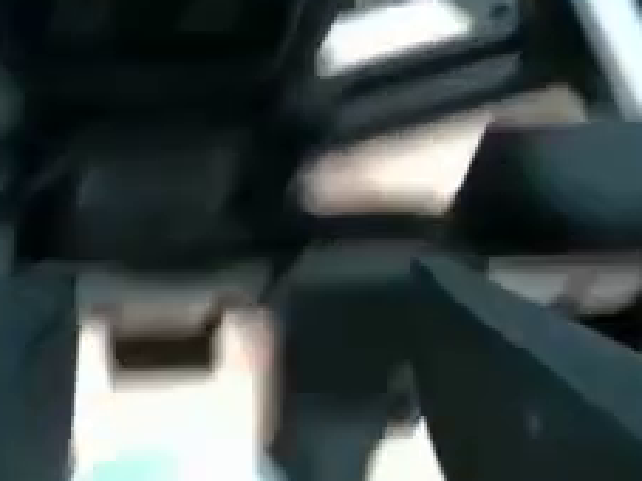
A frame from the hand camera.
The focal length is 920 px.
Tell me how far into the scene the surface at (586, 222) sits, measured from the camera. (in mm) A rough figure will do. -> 141mm
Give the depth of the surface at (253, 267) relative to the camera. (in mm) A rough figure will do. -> 153mm
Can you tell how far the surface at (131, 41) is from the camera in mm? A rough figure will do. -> 132mm
